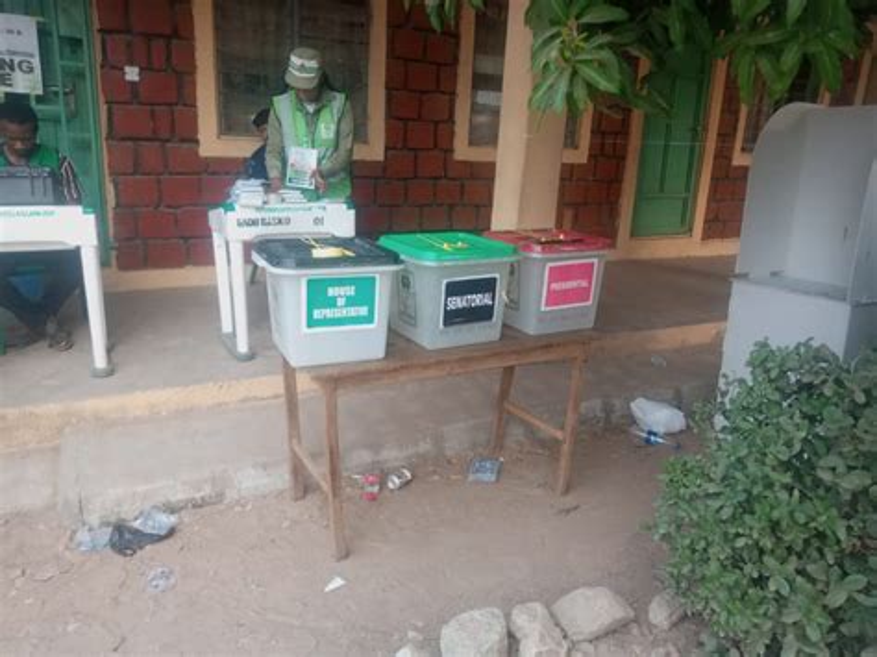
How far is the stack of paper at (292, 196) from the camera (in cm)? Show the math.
Opposite edges: (280, 199), (307, 199)
True size ≈ 13.8 cm
Apparent size = 307 − 280 = 27 px
Focal length ≈ 700 px
Depth = focal length × true size / apparent size = 700 × 13.8 / 27 = 357.8 cm
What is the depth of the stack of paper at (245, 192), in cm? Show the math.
Opposite edges: (229, 192), (265, 192)
True size ≈ 17.3 cm
Apparent size = 265 − 229 = 36 px
Depth = focal length × true size / apparent size = 700 × 17.3 / 36 = 336.4 cm
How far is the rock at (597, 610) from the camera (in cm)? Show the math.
Opposite edges: (561, 628), (620, 596)
True size ≈ 21.9 cm
Apparent size = √((620 − 561)² + (628 − 596)²) = 67 px
Depth = focal length × true size / apparent size = 700 × 21.9 / 67 = 228.8 cm
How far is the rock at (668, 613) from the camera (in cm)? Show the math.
Opposite edges: (649, 623), (679, 598)
True size ≈ 12.5 cm
Apparent size = √((679 − 649)² + (623 − 598)²) = 39 px
Depth = focal length × true size / apparent size = 700 × 12.5 / 39 = 224.4 cm
